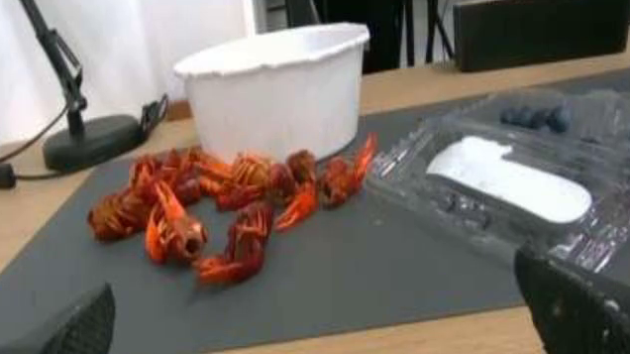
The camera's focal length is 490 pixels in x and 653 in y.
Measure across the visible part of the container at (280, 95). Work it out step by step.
True size ≈ 18.1 cm
Opposite edges: (191, 106), (359, 87)
Size in the image = sqrt((359 - 191)^2 + (106 - 87)^2) = 169 px
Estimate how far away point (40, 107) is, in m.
0.859
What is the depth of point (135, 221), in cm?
44.6
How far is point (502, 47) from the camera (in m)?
0.719
